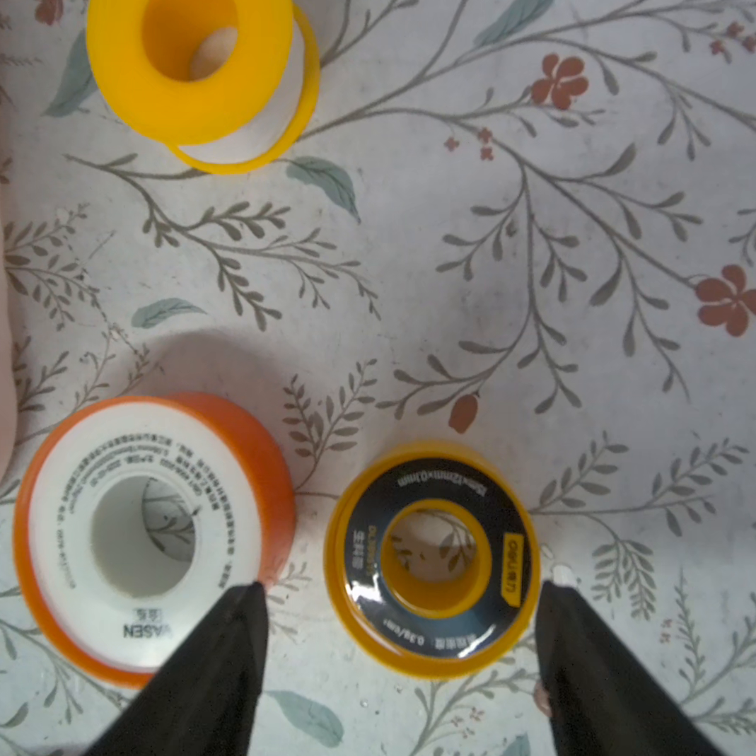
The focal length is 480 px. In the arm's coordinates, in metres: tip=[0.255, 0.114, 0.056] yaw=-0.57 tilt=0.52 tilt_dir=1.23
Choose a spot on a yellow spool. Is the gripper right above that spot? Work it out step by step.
Yellow spool: at (402, 615)
Going straight down, the gripper lands at: (422, 533)
Offset right in the image ≈ -0.003 m
Offset up in the image ≈ -0.015 m
Image right, in the arm's axes = (cos(yaw), sin(yaw)) = (cos(-0.57), sin(-0.57)) = (0.842, -0.540)
Image up, in the arm's axes = (-sin(yaw), cos(yaw)) = (0.540, 0.842)
Move = offset right × image right + offset up × image up = -0.003 × (0.842, -0.540) + (-0.015) × (0.540, 0.842) = (-0.011, -0.011) m
Goal = tip + move = (0.255, 0.114) + (-0.011, -0.011) = (0.244, 0.103) m
Distance to move = √((-0.011)² + (-0.011)²) = 0.016 m
Lined up (within 0.02 m)? 0.016 < 0.02, so yes
